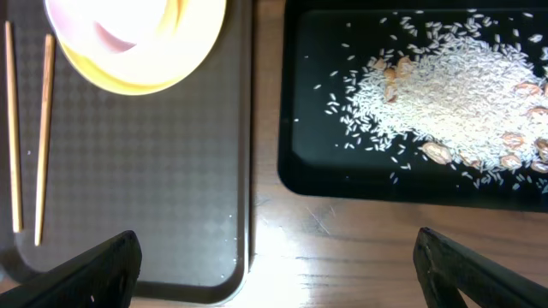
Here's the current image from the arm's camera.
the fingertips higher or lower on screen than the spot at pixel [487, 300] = higher
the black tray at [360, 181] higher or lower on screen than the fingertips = higher
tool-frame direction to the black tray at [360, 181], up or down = down
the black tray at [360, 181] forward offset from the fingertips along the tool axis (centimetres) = 17
